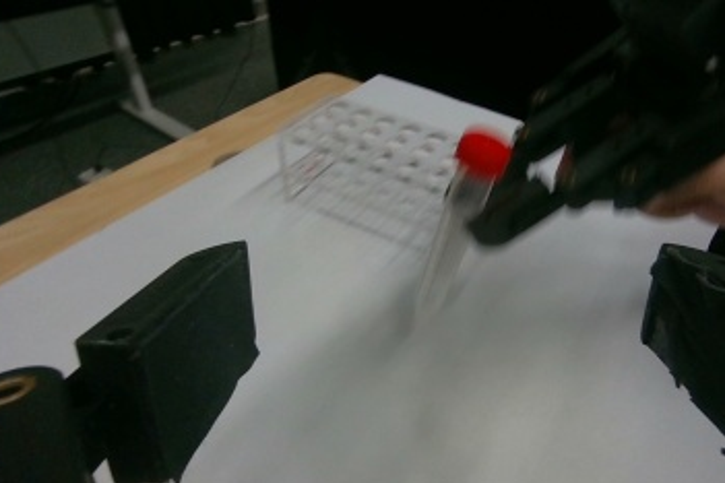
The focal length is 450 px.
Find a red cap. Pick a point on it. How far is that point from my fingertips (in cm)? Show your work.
Where the fingertips would meet: pixel (445, 278), depth ≈ 11.4 cm
Red cap: pixel (484, 147), depth ≈ 17.8 cm
Forward = object depth - fingertip depth = 17.8 - 11.4 = 6.4 cm
Right of the fingertips ≈ 2.1 cm
Down from the fingertips ≈ -4.7 cm
Straight-line distance = √(forward² + right² + down²) = √(6.4² + 2.1² + (-4.7)²) = 8.2 cm
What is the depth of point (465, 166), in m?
0.182
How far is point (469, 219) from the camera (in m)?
0.199
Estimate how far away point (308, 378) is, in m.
0.284
